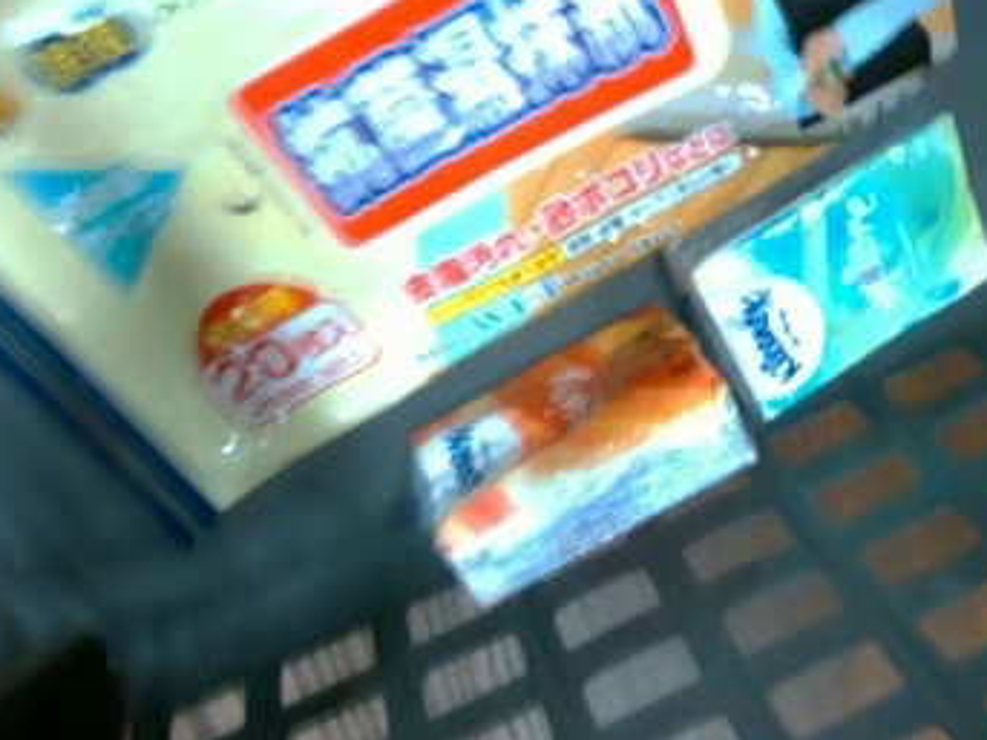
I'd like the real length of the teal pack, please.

That's around 0.071 metres.

